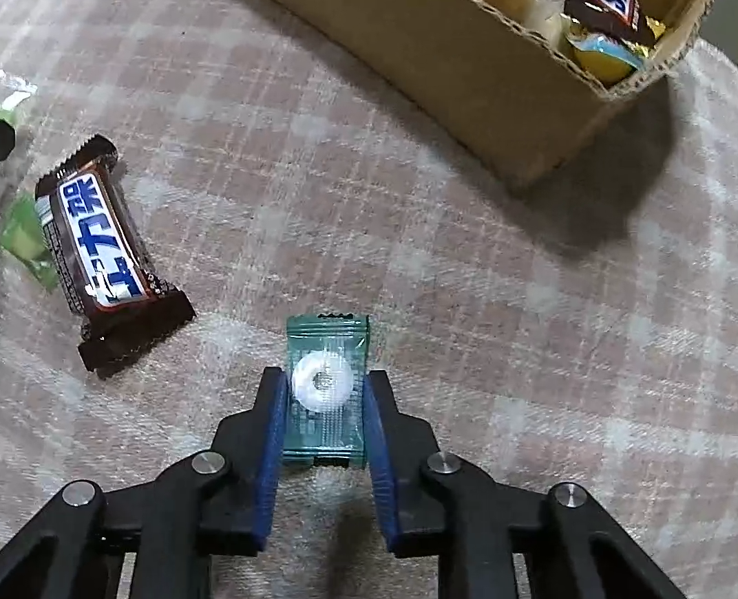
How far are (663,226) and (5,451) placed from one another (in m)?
0.281

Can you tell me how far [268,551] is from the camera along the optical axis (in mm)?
116

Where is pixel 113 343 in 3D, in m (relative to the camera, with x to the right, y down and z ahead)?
(-0.080, 0.015, 0.115)

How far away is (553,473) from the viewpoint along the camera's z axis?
4.94 inches

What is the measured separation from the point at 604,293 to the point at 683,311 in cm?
4.4

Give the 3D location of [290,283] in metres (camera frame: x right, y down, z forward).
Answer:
(-0.025, -0.005, 0.133)

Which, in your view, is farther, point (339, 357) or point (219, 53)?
point (219, 53)

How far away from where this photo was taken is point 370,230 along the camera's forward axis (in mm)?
137

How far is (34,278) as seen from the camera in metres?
0.125

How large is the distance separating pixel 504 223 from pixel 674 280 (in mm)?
81

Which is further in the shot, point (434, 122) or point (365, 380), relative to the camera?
point (434, 122)

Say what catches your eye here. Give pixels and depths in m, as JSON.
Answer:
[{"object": "mint", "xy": [322, 382], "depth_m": 0.124}]

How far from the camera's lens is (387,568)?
0.117m

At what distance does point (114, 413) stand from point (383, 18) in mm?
156

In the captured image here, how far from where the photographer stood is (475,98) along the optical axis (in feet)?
0.377

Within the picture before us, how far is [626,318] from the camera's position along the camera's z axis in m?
0.137

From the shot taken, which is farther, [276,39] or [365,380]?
[276,39]

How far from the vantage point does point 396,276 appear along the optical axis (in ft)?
0.443
